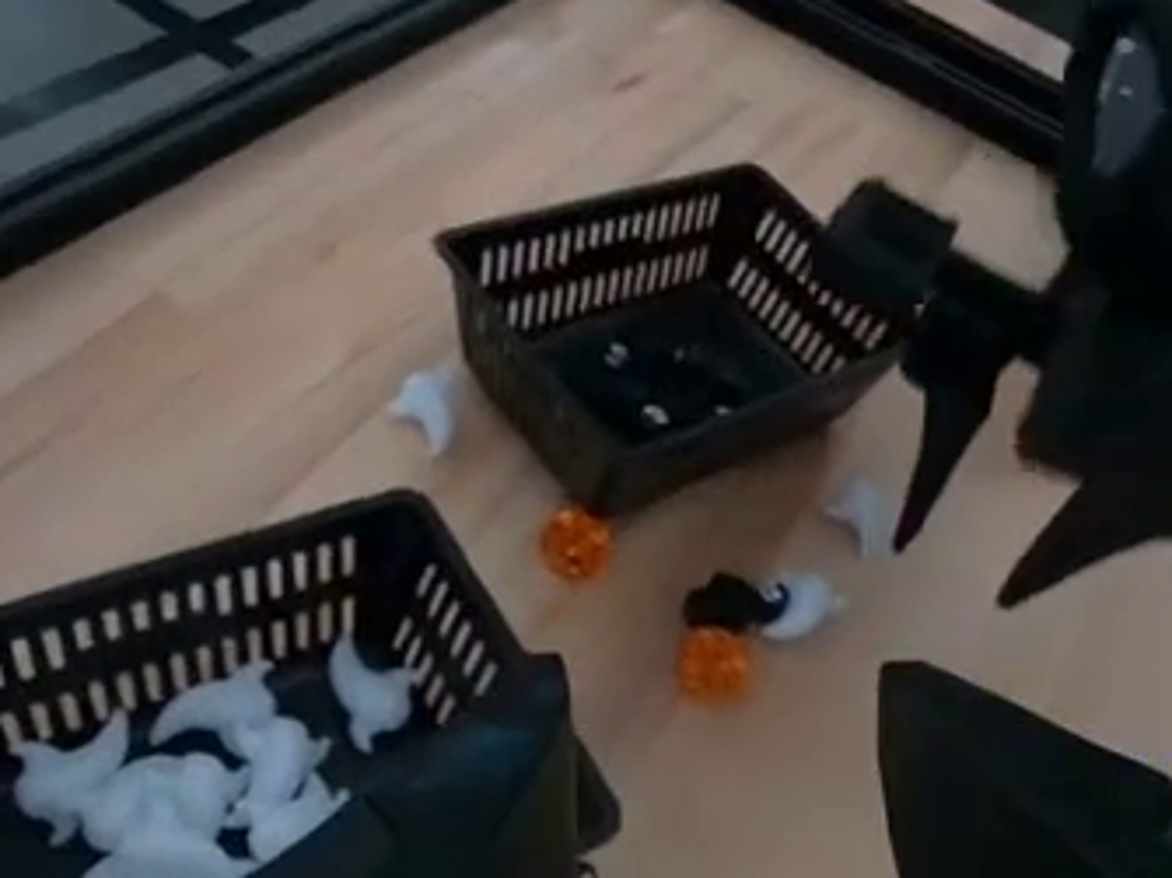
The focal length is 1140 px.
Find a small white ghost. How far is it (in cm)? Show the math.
Location: (376, 690)
Endpoints: (329, 676), (403, 722)
Span in pixels = √((403 - 329)² + (722 - 676)²) = 87 px
Physical span ≈ 2.5 cm
Distance = focal length · physical span / span in pixels = 1140 · 2.5 / 87 = 32.8 cm
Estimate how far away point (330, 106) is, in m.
0.504
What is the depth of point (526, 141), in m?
0.527
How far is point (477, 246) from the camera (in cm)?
39.3
